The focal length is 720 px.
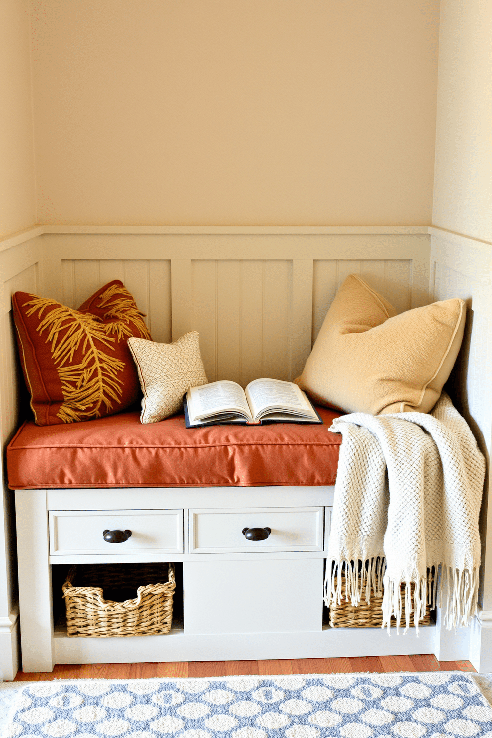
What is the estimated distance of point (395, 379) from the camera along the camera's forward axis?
2029mm

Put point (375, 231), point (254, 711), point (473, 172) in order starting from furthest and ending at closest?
point (375, 231)
point (473, 172)
point (254, 711)

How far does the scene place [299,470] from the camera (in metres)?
1.90

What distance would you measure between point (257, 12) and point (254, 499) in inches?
61.7

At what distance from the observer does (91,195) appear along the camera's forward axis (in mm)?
2436

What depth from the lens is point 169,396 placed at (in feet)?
6.95

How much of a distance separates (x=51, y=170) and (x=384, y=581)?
1660 millimetres

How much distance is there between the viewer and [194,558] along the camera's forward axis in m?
1.95

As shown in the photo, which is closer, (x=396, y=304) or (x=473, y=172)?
(x=473, y=172)

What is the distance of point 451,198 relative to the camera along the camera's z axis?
2.30 meters

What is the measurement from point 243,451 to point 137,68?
1.33m

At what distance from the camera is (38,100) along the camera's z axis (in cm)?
236

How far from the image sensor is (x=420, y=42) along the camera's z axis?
2398 mm

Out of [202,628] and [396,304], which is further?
[396,304]

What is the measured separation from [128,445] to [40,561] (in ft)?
1.28

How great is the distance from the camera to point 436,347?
2.02m

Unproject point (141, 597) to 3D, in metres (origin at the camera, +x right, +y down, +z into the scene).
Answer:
(-0.28, 0.61, 1.92)

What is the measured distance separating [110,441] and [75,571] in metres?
0.44

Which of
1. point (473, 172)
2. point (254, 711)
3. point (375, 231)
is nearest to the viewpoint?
point (254, 711)

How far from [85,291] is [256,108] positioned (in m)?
0.84

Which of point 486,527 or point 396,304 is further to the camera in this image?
point 396,304

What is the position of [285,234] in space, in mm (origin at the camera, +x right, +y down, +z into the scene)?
(136, -458, 2461)

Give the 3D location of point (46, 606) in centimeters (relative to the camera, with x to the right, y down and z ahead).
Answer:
(-53, 63, 194)
